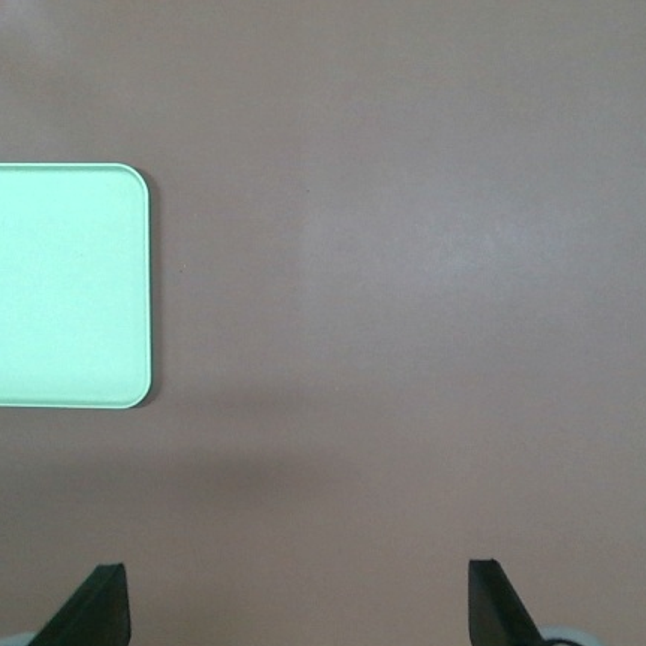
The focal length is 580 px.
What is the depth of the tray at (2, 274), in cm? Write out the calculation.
True size ≈ 26.5 cm
Opposite edges: (2, 165), (2, 404)
Apparent size = 404 - 165 = 239 px
Depth = focal length · true size / apparent size = 580 · 26.5 / 239 = 64.3 cm
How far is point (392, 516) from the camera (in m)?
0.651
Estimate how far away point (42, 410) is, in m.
0.655
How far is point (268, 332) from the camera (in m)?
0.637
